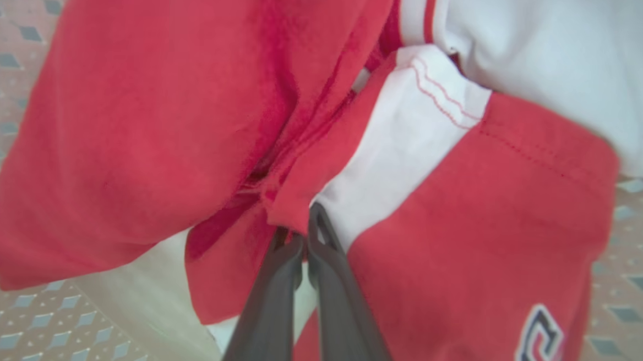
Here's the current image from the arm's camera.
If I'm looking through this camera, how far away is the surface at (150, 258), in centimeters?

16.4 cm.

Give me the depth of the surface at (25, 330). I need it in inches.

4.8 in.

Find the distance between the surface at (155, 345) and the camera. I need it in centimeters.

16.3 cm.

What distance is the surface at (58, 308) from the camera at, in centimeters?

13.9 cm.

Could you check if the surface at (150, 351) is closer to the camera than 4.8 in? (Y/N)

N.

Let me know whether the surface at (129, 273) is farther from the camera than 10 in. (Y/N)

N.

